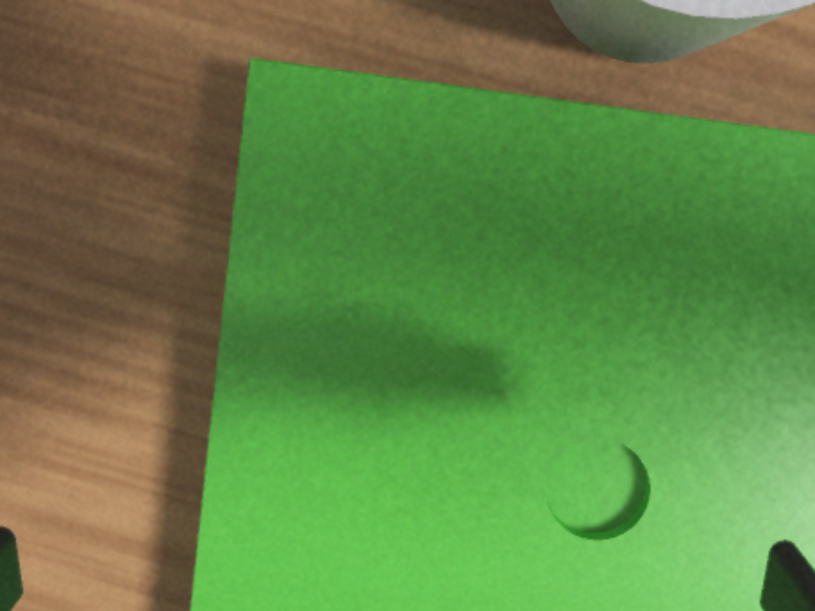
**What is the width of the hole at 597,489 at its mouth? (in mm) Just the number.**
22

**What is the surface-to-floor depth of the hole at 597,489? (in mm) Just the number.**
6

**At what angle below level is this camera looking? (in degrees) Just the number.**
84

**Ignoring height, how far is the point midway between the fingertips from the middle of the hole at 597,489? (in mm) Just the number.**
36

